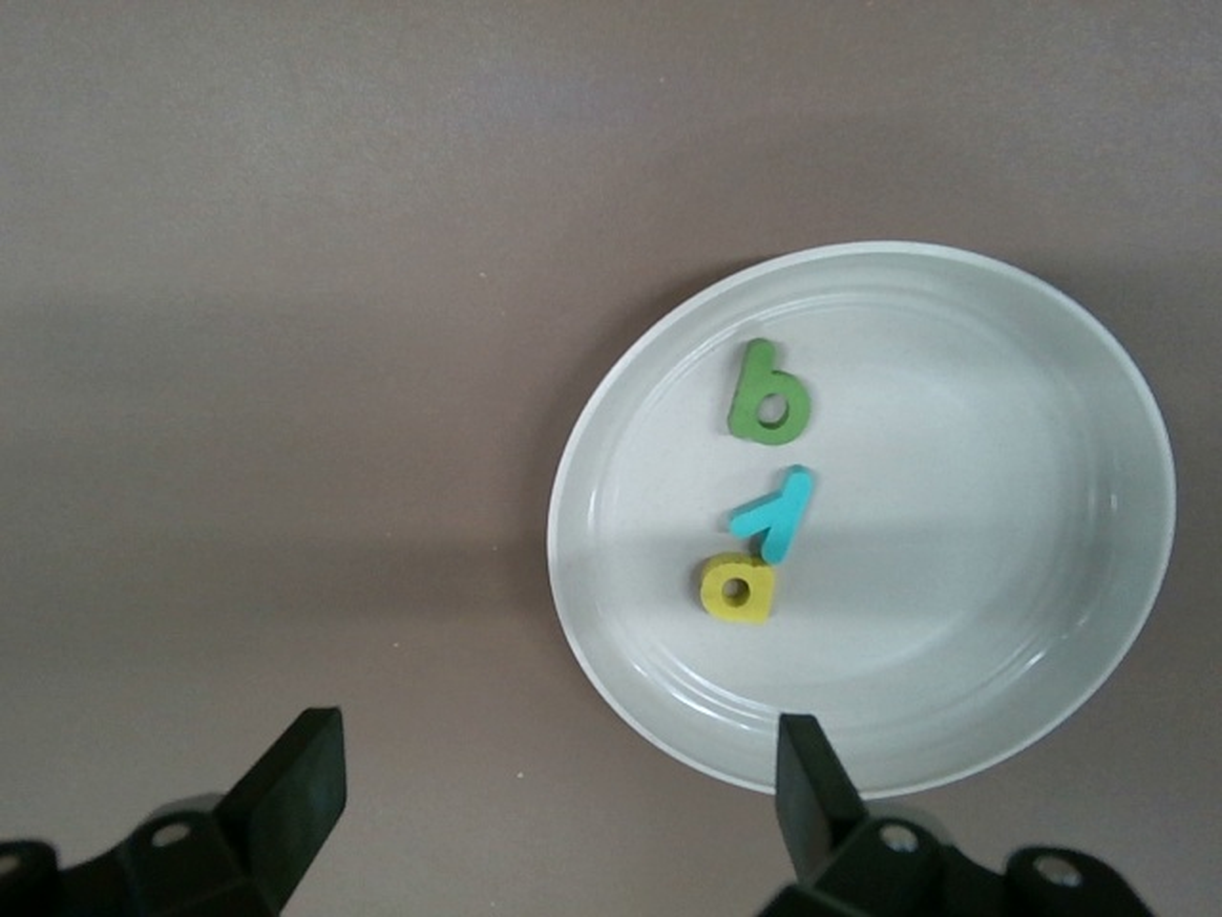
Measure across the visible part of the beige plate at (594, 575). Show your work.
Actual size ≈ 19.6 cm
Edge pixels: (548, 520), (1175, 520)
Size in pixels = 1175 − 548 = 627 px
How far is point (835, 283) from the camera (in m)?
0.22
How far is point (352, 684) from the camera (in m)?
0.30
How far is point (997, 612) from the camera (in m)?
0.26
